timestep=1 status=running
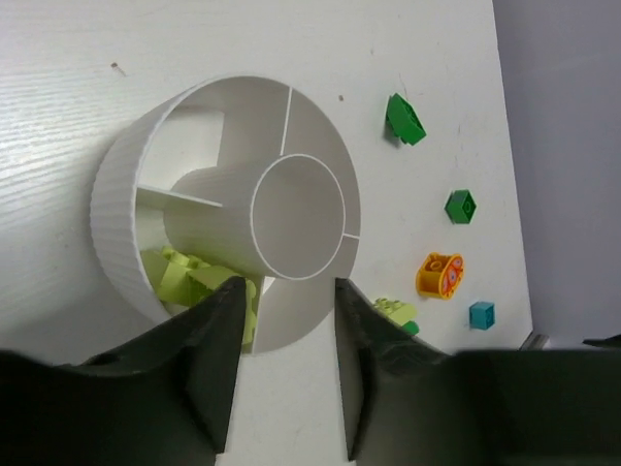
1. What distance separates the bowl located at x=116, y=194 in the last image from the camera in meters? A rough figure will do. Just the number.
0.18
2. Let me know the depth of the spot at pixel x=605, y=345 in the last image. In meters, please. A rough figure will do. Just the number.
0.41
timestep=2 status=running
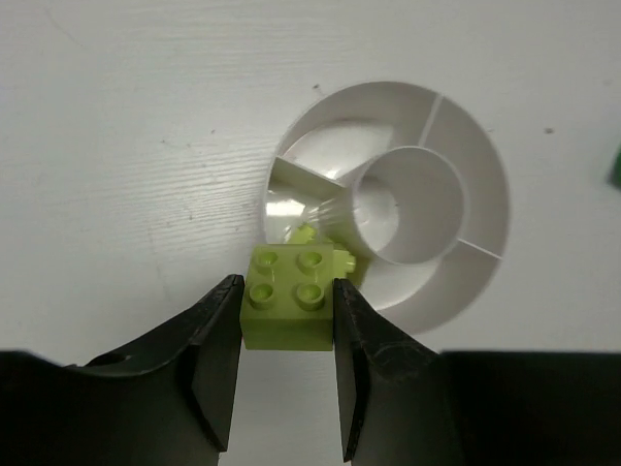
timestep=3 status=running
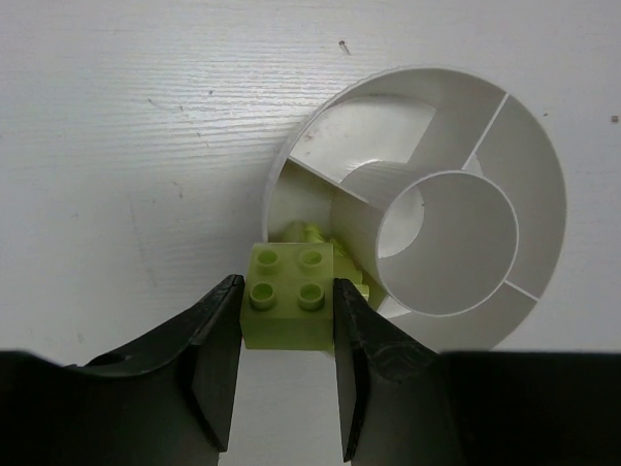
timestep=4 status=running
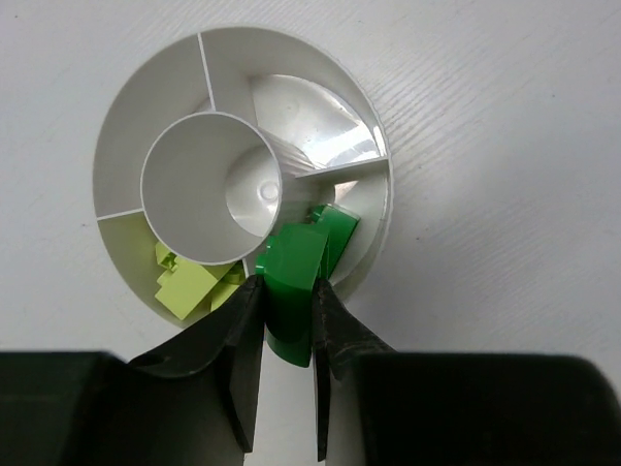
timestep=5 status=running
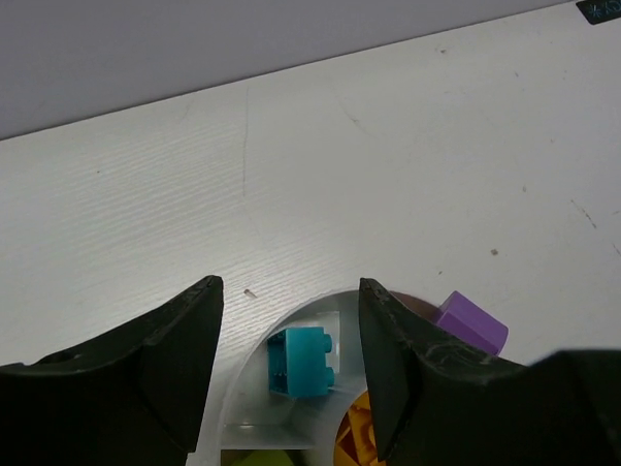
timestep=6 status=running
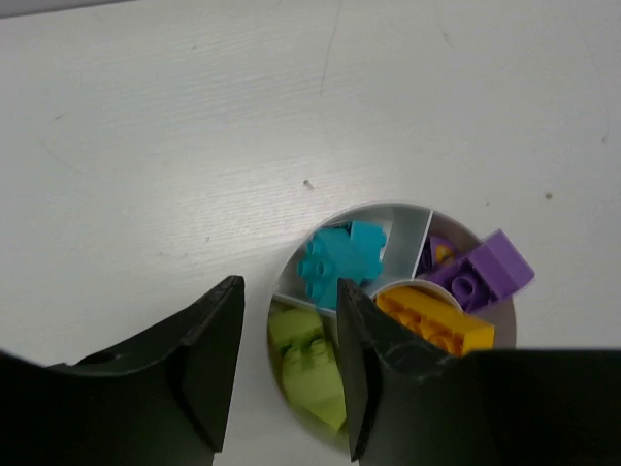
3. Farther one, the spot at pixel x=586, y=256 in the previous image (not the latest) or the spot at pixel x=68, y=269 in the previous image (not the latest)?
spot at pixel x=586, y=256 in the previous image (not the latest)
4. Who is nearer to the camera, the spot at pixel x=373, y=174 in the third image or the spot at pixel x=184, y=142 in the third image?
spot at pixel x=373, y=174 in the third image
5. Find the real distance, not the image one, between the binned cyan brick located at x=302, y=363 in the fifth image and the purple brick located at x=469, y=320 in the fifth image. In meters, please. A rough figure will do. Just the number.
0.08
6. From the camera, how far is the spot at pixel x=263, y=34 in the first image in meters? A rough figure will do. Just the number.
0.32
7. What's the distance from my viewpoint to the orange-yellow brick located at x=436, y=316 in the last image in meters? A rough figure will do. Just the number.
0.19
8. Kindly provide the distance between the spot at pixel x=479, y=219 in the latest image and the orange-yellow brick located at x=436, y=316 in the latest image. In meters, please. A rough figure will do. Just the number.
0.16
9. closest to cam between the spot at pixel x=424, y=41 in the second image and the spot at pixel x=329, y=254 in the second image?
spot at pixel x=329, y=254 in the second image
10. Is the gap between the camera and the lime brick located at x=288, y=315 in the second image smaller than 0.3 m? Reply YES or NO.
YES
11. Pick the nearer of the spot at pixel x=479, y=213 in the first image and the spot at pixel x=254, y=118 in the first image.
spot at pixel x=254, y=118 in the first image
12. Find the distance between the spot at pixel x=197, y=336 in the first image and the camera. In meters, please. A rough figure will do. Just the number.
0.09
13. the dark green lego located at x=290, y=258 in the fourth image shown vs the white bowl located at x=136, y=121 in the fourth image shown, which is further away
white bowl
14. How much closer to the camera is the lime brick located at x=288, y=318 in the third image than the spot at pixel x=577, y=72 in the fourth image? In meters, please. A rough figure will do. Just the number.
0.11
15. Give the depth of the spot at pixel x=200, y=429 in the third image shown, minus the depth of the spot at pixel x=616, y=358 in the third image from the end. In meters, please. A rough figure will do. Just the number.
-0.17
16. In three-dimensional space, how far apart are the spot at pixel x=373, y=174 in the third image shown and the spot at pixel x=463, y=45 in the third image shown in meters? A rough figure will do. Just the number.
0.13
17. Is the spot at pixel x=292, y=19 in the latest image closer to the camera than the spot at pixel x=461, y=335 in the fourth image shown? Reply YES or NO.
NO
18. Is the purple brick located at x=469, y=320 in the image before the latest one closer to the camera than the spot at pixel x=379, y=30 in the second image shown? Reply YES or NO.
YES
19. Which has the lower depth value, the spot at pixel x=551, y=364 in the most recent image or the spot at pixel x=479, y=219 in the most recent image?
spot at pixel x=551, y=364 in the most recent image
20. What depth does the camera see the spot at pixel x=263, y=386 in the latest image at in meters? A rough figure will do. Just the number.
0.30
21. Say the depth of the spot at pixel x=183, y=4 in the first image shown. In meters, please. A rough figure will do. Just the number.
0.28
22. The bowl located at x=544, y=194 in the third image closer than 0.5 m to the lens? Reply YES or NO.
YES
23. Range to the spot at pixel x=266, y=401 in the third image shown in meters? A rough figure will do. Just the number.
0.30
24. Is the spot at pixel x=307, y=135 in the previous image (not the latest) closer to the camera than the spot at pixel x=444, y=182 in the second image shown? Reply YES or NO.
NO
